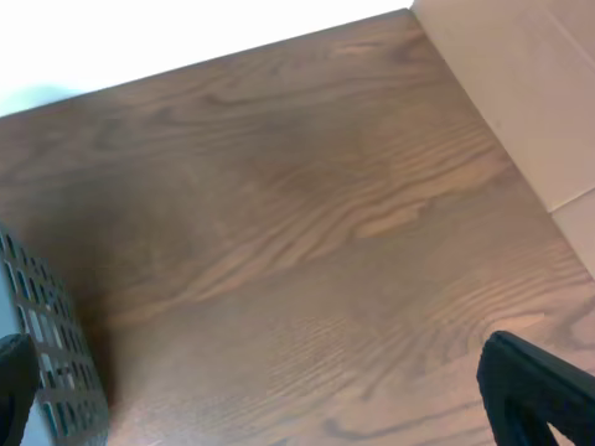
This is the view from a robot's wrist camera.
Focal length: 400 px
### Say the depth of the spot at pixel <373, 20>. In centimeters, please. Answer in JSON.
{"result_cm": 69.4}

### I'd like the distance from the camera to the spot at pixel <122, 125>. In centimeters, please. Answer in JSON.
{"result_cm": 56.6}

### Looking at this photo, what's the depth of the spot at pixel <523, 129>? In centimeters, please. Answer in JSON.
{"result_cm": 59.1}

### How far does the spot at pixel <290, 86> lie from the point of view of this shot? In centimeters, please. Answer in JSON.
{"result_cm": 62.5}

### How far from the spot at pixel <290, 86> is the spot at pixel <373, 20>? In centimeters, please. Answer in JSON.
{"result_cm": 20.5}

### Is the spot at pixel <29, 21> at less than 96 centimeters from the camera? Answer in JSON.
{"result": true}

